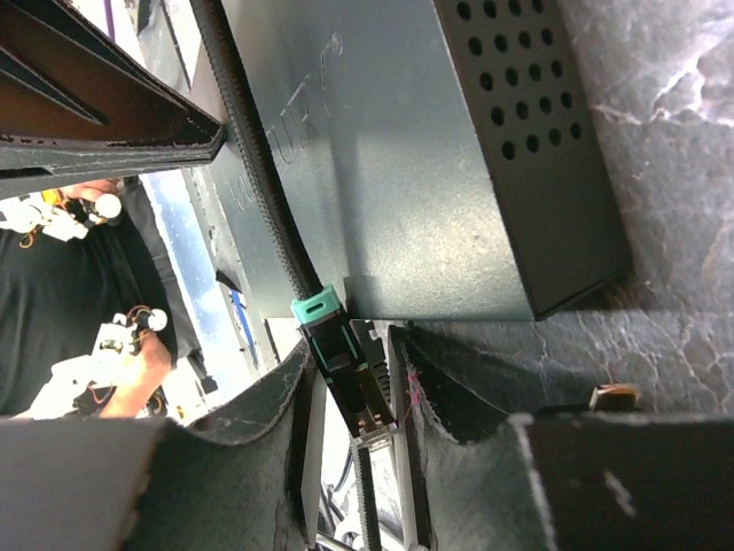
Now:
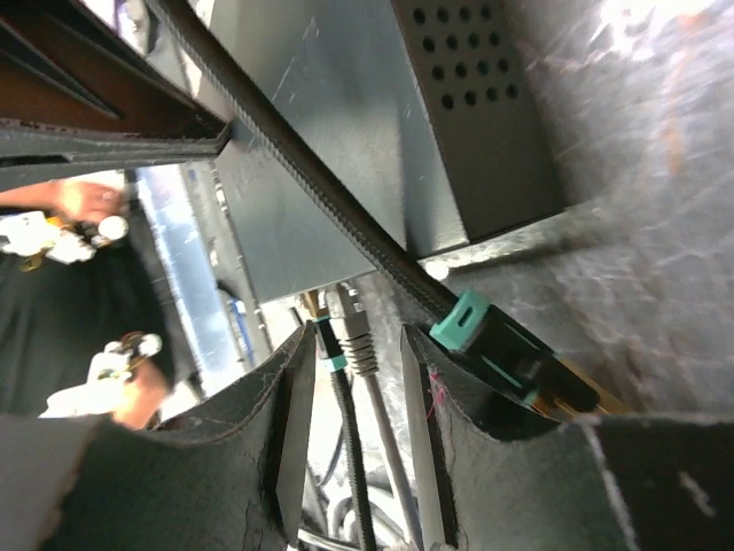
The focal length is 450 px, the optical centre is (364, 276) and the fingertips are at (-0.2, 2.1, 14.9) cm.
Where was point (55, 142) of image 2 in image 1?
[32, 155]
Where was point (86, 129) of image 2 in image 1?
[66, 139]
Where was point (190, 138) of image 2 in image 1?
[182, 144]
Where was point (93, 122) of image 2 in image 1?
[73, 130]
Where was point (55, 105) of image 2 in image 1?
[30, 113]
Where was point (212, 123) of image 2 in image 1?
[205, 126]
